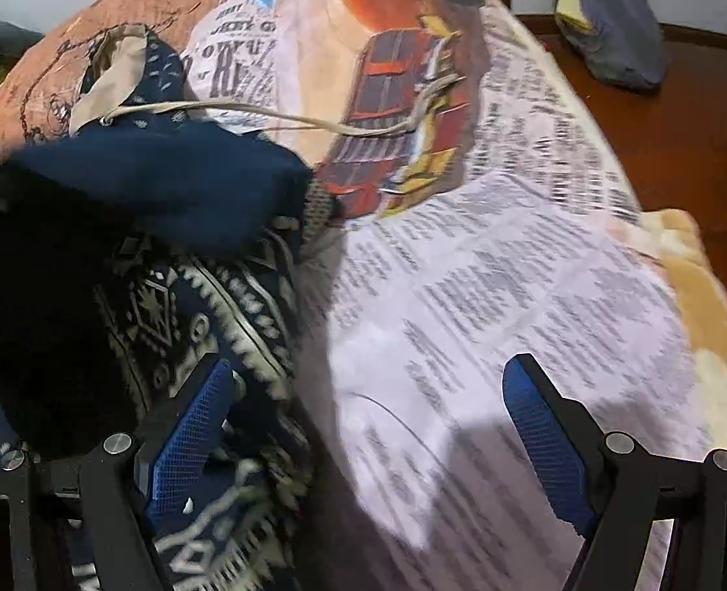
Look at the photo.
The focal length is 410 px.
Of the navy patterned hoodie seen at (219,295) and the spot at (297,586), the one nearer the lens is the spot at (297,586).
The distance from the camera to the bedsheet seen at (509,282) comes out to 7 inches.
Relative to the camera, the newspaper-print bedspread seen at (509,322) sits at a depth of 6 inches.
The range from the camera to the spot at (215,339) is 6 inches.
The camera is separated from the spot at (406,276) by 7 inches.
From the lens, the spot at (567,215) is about 8 inches away.
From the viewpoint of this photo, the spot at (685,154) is 30 inches away.
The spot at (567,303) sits 6 inches from the camera.
